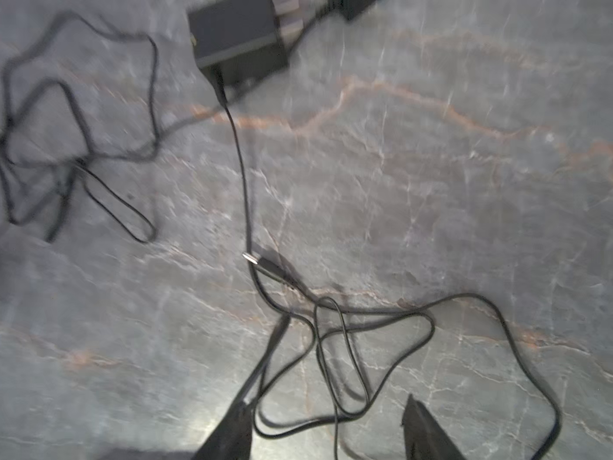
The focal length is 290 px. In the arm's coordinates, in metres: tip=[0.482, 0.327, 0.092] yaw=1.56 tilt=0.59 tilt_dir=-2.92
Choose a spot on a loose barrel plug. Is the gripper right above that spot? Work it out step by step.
Loose barrel plug: pixel (262, 265)
Spot straight below the gripper: (343, 361)
Error right in the picture ≈ -0.047 m
Error up in the picture ≈ 0.051 m
Picture right, in the arm's axes = (cos(yaw), sin(yaw)) = (cos(1.56), sin(1.56)) = (0.011, 1.000)
Picture up, in the arm's axes = (-sin(yaw), cos(yaw)) = (-1.000, 0.011)
Move = error right × picture right + error up × picture up = -0.047 × (0.011, 1.000) + 0.051 × (-1.000, 0.011) = (-0.052, -0.046) m
New position = tip + move = (0.482, 0.327) + (-0.052, -0.046) = (0.430, 0.281) m
Distance to move = √((-0.052)² + (-0.046)²) = 0.069 m
Lined up (within 0.02 m)? 0.069 ≥ 0.02, so no
